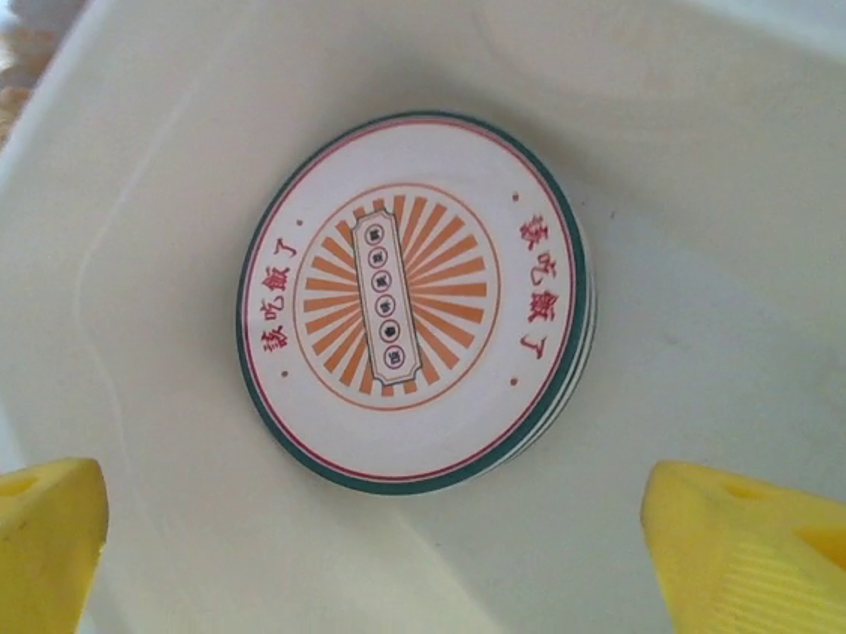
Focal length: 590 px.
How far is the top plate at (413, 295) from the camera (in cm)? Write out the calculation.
Actual size ≈ 17.7 cm
Edge pixels: (413, 113), (413, 492)
Size in pixels = 492 - 113 = 379 px
Distance from the camera = focal length · actual size / size in pixels = 590 · 17.7 / 379 = 27.6 cm
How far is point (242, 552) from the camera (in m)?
0.21
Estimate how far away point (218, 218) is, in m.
0.31
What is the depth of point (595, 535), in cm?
25.7
